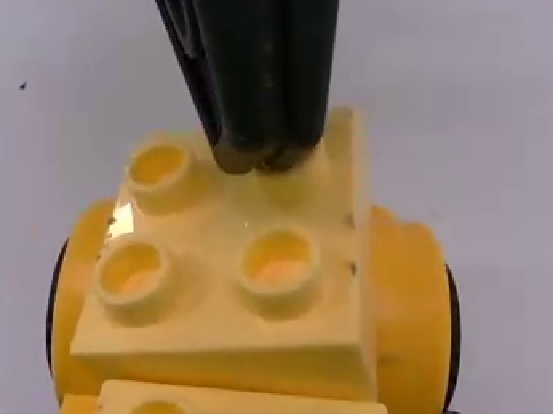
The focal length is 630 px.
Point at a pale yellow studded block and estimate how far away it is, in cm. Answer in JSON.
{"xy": [227, 285], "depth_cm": 7.5}
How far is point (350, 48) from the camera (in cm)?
18.0
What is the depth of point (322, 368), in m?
0.069
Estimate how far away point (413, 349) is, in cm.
8.3
